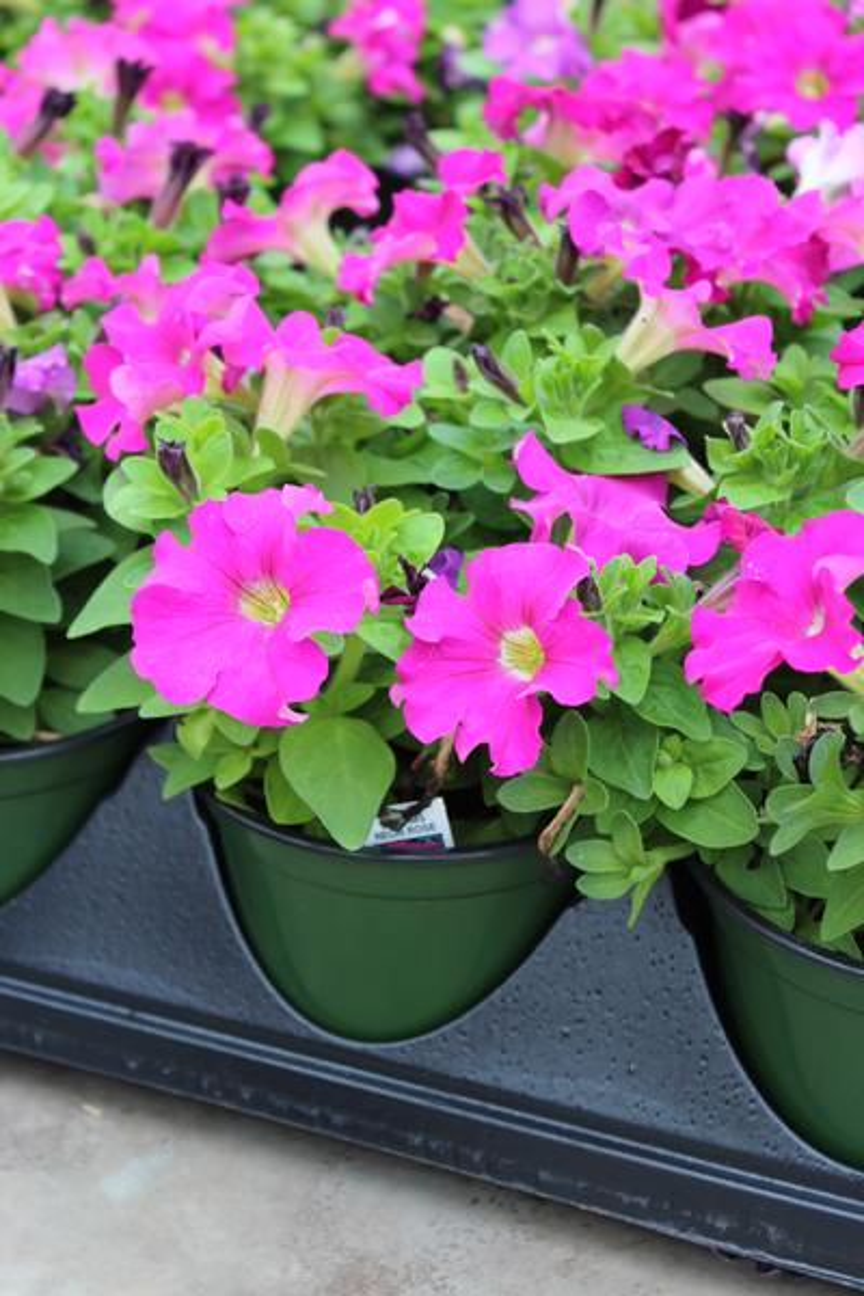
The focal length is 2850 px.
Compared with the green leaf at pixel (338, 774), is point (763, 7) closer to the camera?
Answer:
no
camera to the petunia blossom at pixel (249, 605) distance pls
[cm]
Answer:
85.8cm
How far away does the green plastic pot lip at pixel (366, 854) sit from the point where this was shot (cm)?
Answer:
90.0cm
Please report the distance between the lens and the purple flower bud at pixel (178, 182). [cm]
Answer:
112.3cm
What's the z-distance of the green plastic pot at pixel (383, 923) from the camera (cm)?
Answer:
92.3cm
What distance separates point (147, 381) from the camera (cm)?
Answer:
92.6cm
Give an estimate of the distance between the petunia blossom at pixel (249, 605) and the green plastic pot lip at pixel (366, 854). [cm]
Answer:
9.5cm
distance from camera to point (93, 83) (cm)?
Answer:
131.5cm
